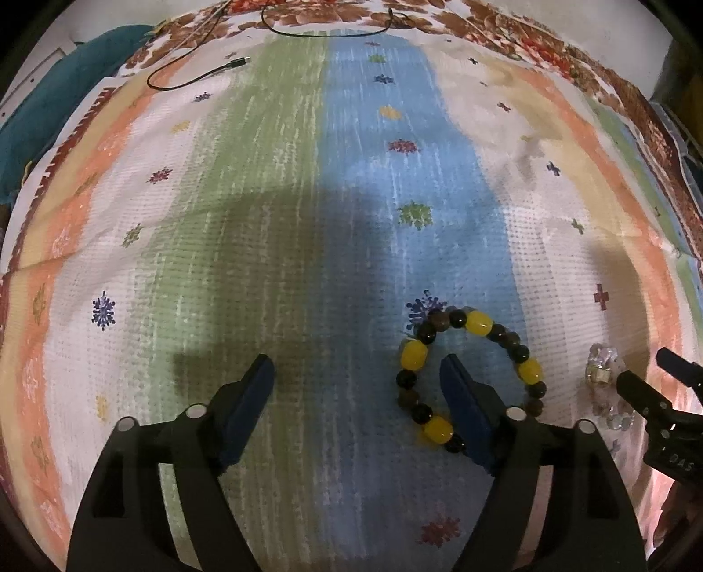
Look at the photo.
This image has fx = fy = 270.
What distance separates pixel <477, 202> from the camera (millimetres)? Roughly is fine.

154

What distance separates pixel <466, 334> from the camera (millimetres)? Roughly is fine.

126

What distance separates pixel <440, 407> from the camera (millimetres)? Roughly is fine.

115

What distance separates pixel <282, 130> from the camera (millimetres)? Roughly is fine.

170

